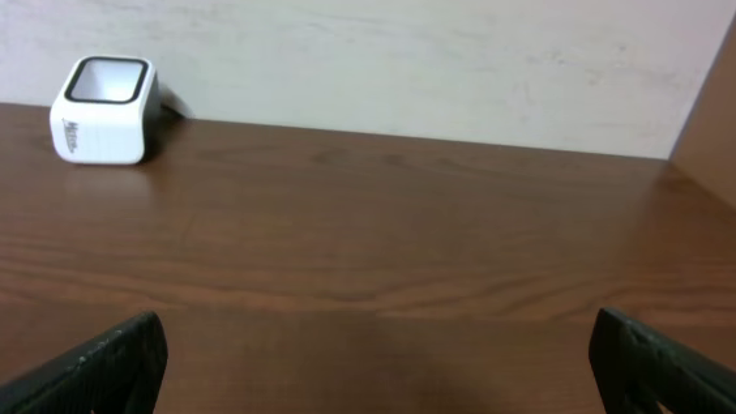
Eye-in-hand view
From the viewpoint of this photo, the spot at (337, 69) is 54.0 centimetres away.
The spot at (396, 47) lies at roughly 52.7 centimetres from the camera.
The direct distance between the spot at (337, 69) and the spot at (140, 252) works out to 32.5 centimetres.
The spot at (599, 71) has a depth from the camera of 54.9 centimetres.
By my estimate, the spot at (9, 107) is 54.1 centimetres from the camera.
In camera coordinates, the spot at (140, 252) has a depth of 34.0 centimetres.
Checking the spot at (165, 46) against the spot at (221, 188), the farther from the camera turns out to be the spot at (165, 46).
